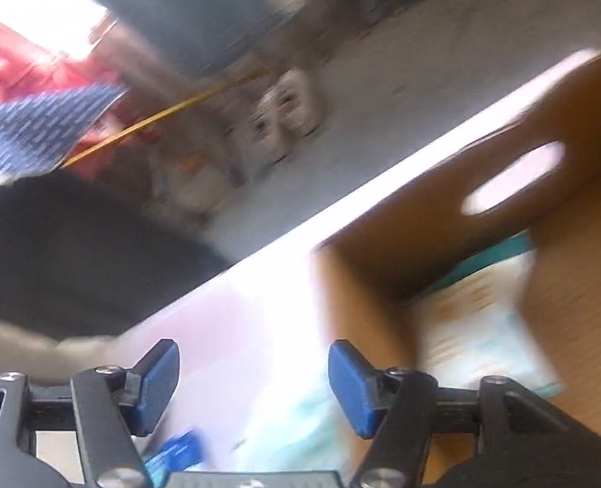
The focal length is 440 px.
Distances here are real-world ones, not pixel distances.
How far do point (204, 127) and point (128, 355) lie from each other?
1.05 meters

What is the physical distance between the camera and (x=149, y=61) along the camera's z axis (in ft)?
4.42

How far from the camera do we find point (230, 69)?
4.594 feet

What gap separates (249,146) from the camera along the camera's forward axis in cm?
147.5

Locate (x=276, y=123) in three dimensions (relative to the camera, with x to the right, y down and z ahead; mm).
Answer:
(-70, -371, 1336)

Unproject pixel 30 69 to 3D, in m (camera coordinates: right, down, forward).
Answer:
(-0.923, -0.625, 1.260)

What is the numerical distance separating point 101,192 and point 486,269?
86.8 cm

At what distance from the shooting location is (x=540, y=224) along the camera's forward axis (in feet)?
1.07

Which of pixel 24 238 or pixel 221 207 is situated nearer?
pixel 24 238

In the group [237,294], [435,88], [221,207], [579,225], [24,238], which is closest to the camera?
[579,225]

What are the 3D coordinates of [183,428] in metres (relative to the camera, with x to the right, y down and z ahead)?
(-0.144, 0.233, 0.512)

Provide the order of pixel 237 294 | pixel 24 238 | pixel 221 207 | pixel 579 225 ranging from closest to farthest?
pixel 579 225
pixel 237 294
pixel 24 238
pixel 221 207

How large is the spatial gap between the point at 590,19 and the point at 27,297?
53.73 inches

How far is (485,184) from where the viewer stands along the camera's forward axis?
0.31 meters

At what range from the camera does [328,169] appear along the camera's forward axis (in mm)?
1209

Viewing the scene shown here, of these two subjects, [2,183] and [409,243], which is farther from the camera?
[2,183]

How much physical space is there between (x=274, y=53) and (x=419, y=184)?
1.24 meters

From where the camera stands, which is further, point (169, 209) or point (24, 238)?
point (169, 209)

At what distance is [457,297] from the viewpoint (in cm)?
31.3

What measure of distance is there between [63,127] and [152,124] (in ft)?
2.60

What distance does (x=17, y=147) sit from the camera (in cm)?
68.3

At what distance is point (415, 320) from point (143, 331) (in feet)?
1.56

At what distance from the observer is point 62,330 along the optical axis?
700 millimetres
